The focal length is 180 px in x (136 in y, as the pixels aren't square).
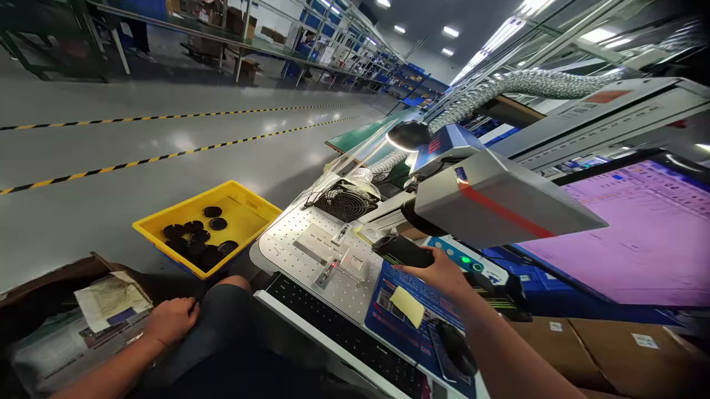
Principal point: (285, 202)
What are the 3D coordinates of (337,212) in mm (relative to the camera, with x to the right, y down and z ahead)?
(177, 44, 603)

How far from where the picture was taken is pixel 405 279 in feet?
1.812

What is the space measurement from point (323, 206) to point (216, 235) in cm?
55.6

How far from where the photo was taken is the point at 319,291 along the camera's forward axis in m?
0.422

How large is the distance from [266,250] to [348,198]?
31.4cm

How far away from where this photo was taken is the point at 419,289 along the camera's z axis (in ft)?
1.796

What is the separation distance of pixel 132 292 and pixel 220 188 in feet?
1.939

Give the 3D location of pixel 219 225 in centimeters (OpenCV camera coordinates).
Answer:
(-32.4, 15.0, 86.9)

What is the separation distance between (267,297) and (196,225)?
61.8cm

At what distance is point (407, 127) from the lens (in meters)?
0.376

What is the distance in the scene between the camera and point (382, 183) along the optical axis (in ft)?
3.495

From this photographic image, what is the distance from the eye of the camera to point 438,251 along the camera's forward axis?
0.414 m

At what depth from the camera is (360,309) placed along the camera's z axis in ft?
1.403

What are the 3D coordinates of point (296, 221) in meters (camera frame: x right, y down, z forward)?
(0.034, 0.078, 0.538)

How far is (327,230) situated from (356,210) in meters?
0.125

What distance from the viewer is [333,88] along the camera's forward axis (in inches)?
285.44

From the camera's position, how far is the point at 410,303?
1.632ft

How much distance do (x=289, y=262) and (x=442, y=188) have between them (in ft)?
1.207
